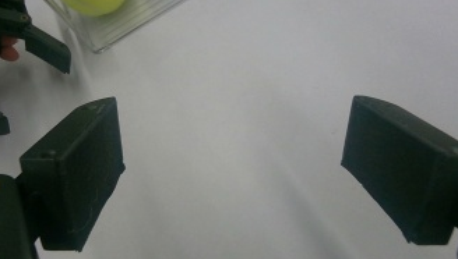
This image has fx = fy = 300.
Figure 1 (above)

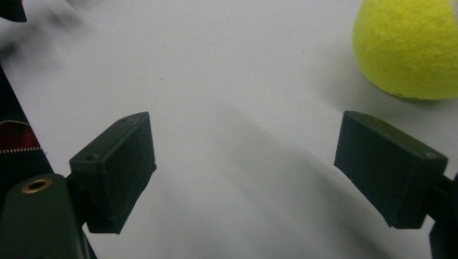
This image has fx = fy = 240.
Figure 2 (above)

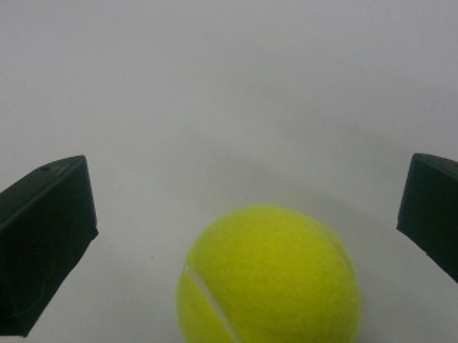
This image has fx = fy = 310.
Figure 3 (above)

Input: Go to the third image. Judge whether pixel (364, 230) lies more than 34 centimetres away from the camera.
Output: no
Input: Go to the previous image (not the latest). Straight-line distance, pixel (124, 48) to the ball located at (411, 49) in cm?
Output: 23.3 centimetres
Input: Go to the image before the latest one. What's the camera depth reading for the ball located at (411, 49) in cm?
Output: 9.0 centimetres
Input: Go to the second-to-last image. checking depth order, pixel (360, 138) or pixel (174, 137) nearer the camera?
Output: pixel (360, 138)
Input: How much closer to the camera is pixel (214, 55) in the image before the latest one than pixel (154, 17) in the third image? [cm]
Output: 5.9 centimetres
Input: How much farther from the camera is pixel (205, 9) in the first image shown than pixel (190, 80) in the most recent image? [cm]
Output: 5.3 centimetres
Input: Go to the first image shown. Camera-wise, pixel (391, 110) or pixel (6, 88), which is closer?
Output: pixel (391, 110)
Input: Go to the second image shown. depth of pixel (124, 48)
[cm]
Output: 23.5 centimetres
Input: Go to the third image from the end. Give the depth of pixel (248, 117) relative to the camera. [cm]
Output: 20.5 centimetres
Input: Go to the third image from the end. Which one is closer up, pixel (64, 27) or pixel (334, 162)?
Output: pixel (334, 162)
